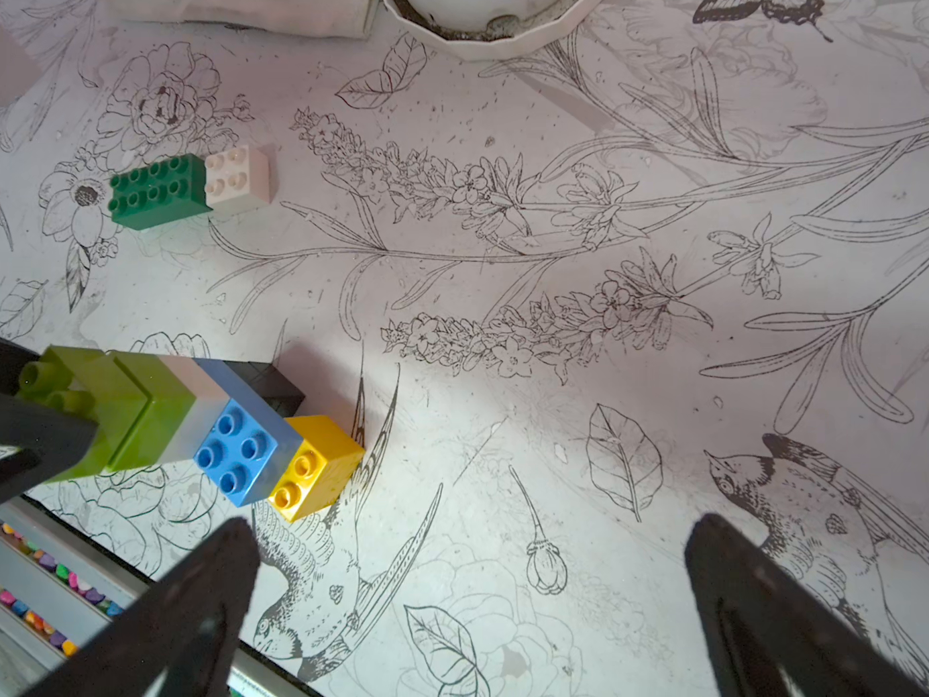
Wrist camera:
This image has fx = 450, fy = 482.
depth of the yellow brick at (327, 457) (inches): 8.4
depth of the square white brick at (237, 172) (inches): 11.0
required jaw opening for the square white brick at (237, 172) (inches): 1.5
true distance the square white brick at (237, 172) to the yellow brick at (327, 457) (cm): 17.2
